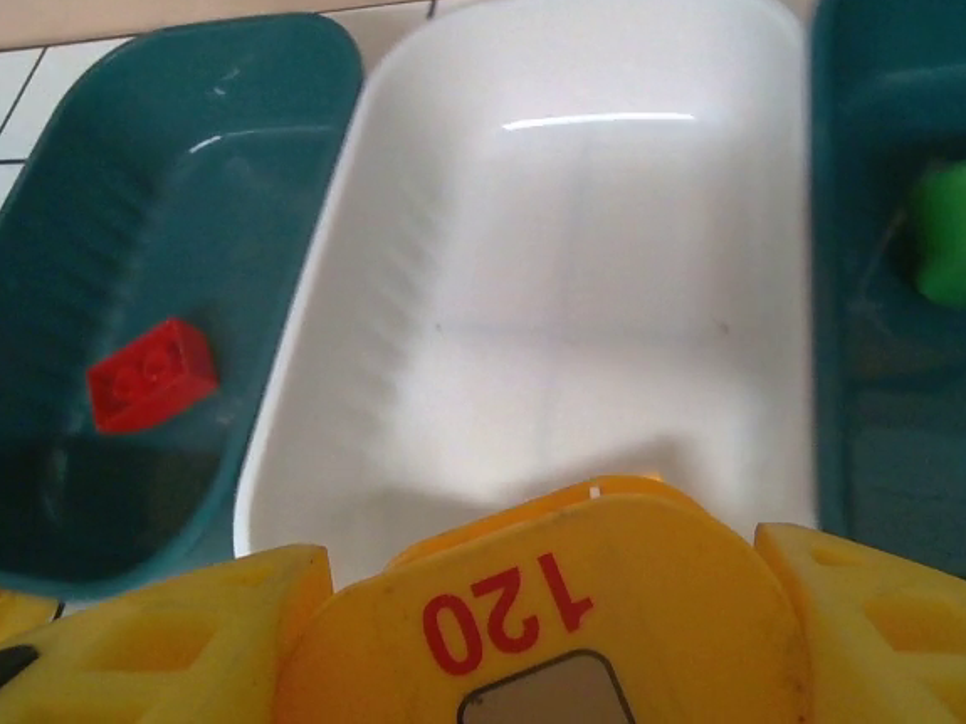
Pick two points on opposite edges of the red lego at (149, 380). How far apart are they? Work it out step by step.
Real size ≈ 3.7 cm
Edge pixels: (128, 345), (171, 415)
Apparent size = √((171 − 128)² + (415 − 345)²) = 82 px
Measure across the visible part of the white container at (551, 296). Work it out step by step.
Real size ≈ 16.0 cm
Edge pixels: (300, 287), (807, 278)
Apparent size = √((807 − 300)² + (287 − 278)²) = 507 px
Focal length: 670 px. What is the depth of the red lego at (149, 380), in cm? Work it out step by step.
Depth = focal length × real size / apparent size = 670 × 3.7 / 82 = 30.2 cm
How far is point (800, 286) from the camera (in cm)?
18.3
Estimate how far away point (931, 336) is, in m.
0.223
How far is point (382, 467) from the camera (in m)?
0.257
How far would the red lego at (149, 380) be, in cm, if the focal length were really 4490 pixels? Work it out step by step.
Depth = focal length × real size / apparent size = 4490 × 3.7 / 82 = 202.6 cm
